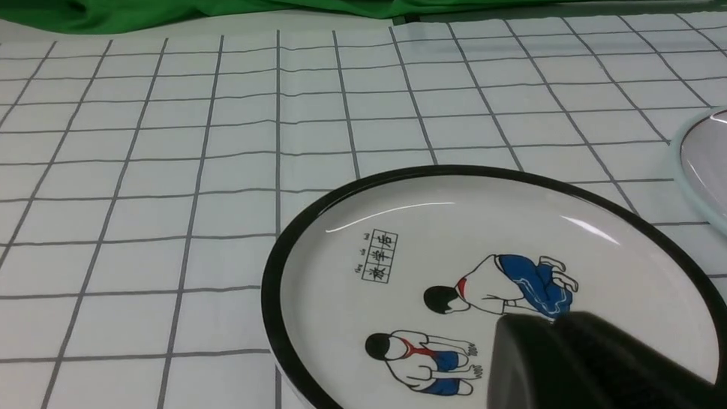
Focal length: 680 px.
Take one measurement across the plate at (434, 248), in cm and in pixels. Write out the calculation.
True size ≈ 18.6 cm
Opposite edges: (271, 349), (685, 255)
Size in the image = √((685 − 271)² + (349 − 255)²) = 425 px
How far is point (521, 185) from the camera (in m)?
0.348
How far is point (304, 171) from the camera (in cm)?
40.2
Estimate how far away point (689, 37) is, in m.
0.534
